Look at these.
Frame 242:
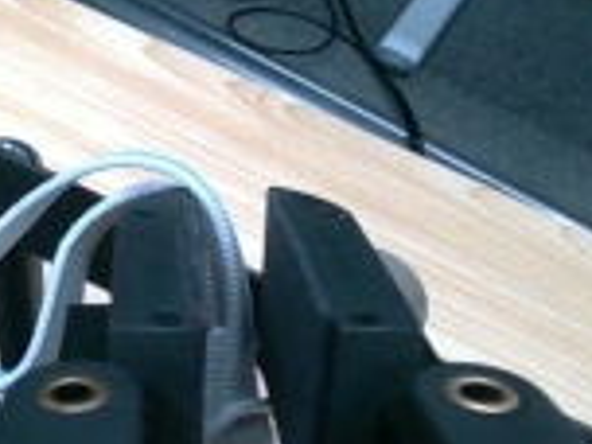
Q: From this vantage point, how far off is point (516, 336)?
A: 358 millimeters.
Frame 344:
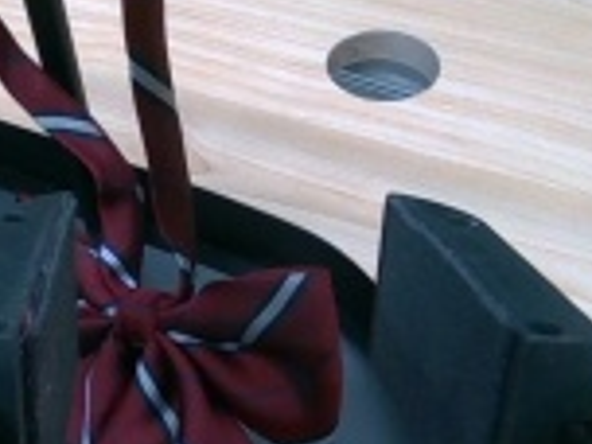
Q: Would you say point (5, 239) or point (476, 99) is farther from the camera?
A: Point (476, 99).
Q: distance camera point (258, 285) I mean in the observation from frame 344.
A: 223 millimeters.
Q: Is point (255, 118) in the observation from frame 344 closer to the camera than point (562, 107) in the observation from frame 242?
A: Yes.
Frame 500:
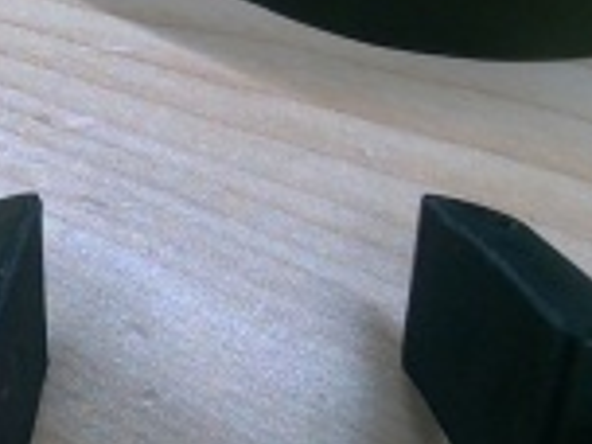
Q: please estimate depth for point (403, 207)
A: 125 millimeters.
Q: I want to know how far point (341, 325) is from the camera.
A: 115 millimeters.
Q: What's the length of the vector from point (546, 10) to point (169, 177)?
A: 61 millimeters.
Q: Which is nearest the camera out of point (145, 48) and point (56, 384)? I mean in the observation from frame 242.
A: Point (56, 384).
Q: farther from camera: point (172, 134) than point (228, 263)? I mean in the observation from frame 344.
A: No.
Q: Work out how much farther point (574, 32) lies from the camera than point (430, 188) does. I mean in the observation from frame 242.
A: 1174 millimeters.
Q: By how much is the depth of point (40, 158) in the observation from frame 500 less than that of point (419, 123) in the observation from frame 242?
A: 1241 millimeters.
